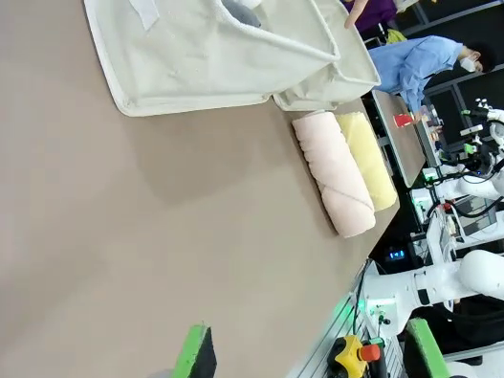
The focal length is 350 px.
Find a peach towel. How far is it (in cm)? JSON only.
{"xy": [334, 172], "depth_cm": 54.8}
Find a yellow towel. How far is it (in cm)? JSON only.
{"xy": [367, 153], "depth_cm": 68.7}
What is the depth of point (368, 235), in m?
0.73
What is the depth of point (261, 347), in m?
0.36
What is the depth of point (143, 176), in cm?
28.3
